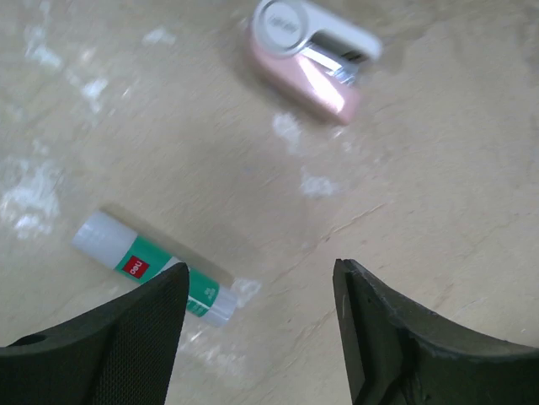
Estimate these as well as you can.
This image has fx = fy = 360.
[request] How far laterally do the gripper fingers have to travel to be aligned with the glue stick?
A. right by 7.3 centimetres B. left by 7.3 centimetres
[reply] B
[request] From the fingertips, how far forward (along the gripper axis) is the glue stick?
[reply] 1.8 centimetres.
